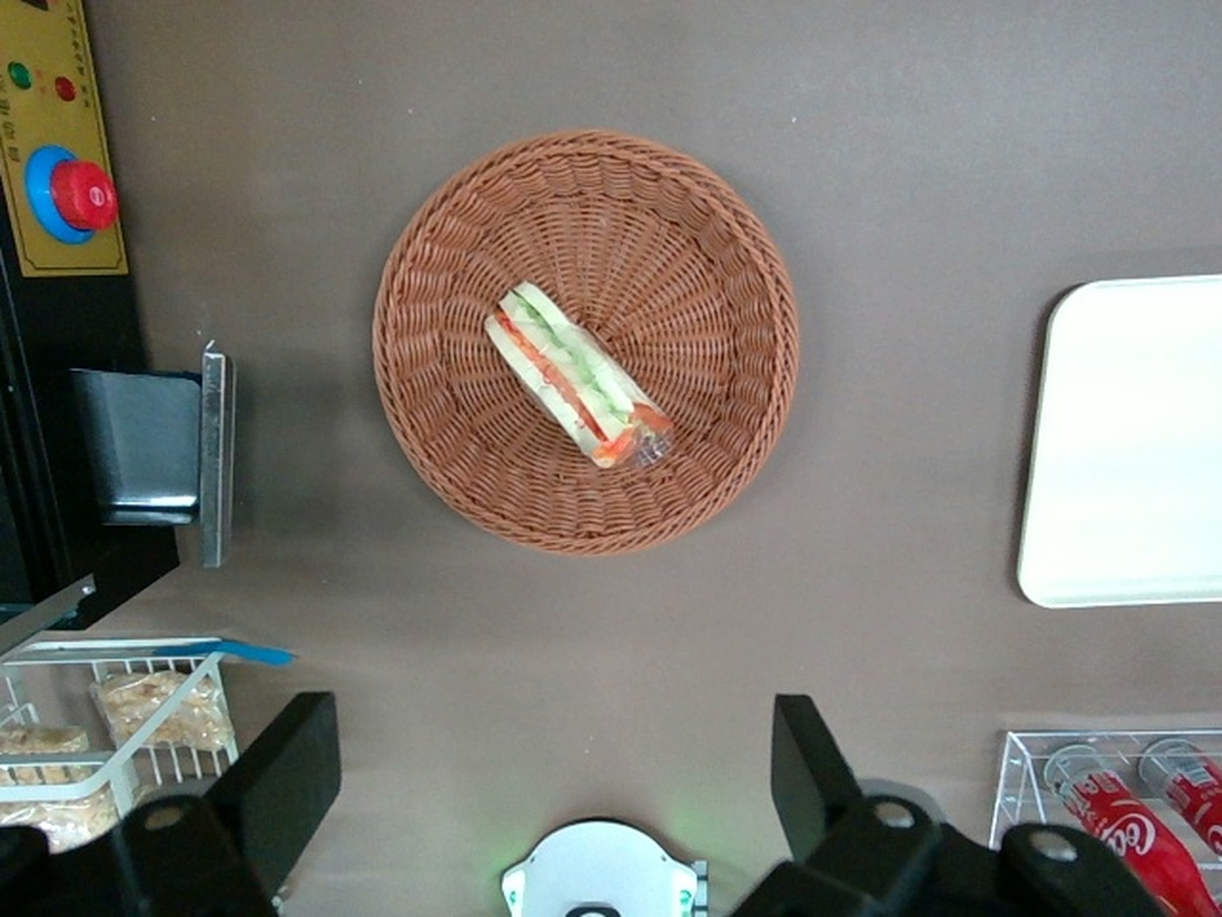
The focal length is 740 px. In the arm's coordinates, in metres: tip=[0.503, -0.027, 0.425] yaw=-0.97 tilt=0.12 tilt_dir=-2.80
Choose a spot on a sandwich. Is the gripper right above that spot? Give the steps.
Sandwich: pixel (575, 375)
Going straight down, the gripper lands at: (608, 413)
Offset right in the picture ≈ -0.022 m
Offset up in the picture ≈ 0.021 m
Picture right, in the arm's axes = (cos(yaw), sin(yaw)) = (cos(-0.97), sin(-0.97)) = (0.565, -0.825)
Picture up, in the arm's axes = (-sin(yaw), cos(yaw)) = (0.825, 0.565)
Move = offset right · picture right + offset up · picture up = -0.022 · (0.565, -0.825) + 0.021 · (0.825, 0.565) = (0.005, 0.030) m
Target = tip + move = (0.503, -0.027) + (0.005, 0.030) = (0.508, 0.003) m
Distance to move = √(0.005² + 0.030²) = 0.030 m
Lined up (within 0.02 m)? 0.030 ≥ 0.02, so no
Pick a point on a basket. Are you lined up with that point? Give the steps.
Basket: pixel (442, 287)
Going straight down, the gripper lands at: (608, 413)
Offset right in the picture ≈ -0.124 m
Offset up in the picture ≈ 0.073 m
Picture right, in the arm's axes = (cos(yaw), sin(yaw)) = (cos(-0.97), sin(-0.97)) = (0.565, -0.825)
Picture up, in the arm's axes = (-sin(yaw), cos(yaw)) = (0.825, 0.565)
Move = offset right · picture right + offset up · picture up = -0.124 · (0.565, -0.825) + 0.073 · (0.825, 0.565) = (-0.010, 0.144) m
Target = tip + move = (0.503, -0.027) + (-0.010, 0.144) = (0.493, 0.117) m
Distance to move = √((-0.010)² + 0.144²) = 0.144 m
Lined up (within 0.02 m)? 0.144 ≥ 0.02, so no
